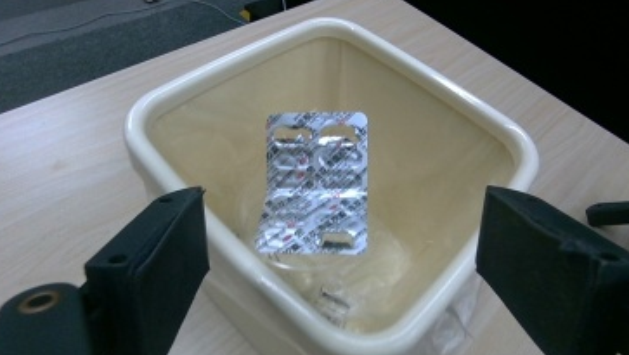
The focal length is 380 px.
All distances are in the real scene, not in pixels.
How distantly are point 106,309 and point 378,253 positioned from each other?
0.254 metres

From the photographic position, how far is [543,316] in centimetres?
7.5

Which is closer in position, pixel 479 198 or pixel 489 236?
pixel 489 236

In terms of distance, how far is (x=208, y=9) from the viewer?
1601 mm

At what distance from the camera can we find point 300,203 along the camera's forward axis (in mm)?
210

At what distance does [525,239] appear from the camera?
8.0 centimetres

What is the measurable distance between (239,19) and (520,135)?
5.212 feet

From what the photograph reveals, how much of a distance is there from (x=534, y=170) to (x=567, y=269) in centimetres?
12.8

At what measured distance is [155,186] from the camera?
15.4cm

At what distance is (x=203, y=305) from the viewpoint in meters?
0.265

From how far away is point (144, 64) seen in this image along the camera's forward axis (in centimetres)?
40.3

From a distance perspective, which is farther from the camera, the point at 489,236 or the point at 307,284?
the point at 307,284

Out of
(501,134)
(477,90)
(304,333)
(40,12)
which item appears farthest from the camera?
(40,12)

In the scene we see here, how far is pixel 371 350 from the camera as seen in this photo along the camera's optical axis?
0.121m

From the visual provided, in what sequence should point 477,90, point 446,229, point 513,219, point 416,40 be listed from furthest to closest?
point 416,40 > point 477,90 > point 446,229 > point 513,219

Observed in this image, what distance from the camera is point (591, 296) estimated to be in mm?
64

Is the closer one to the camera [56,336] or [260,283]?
[56,336]

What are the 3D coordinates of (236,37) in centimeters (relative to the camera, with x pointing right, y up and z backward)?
(-9.3, 16.8, -45.3)

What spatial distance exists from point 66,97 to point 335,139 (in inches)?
11.59

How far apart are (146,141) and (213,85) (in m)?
0.054

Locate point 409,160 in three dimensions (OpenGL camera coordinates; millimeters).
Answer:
(65, 12, -259)

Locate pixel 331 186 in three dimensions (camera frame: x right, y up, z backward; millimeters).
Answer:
(10, -5, -212)

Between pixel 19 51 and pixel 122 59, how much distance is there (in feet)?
1.092
